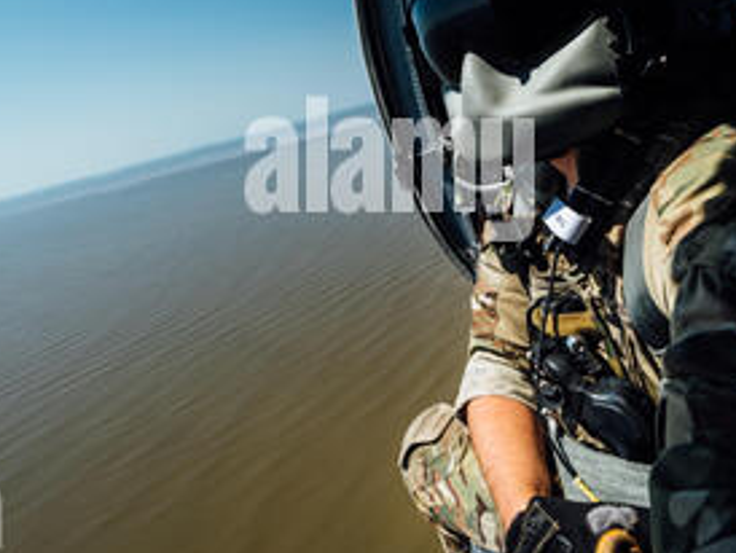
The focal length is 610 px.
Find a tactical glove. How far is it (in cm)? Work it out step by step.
Position in the image: (578, 540)
Endpoints: (509, 538), (648, 546)
Size in the image = √((648 − 509)² + (546 − 538)²) = 139 px
True size ≈ 16.0 cm
Distance = focal length × true size / size in the image = 610 × 16.0 / 139 = 70.2 cm
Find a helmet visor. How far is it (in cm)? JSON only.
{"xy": [506, 9], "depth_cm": 78.5}
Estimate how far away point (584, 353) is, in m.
0.831
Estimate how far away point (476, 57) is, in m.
0.821
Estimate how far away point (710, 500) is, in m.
0.415
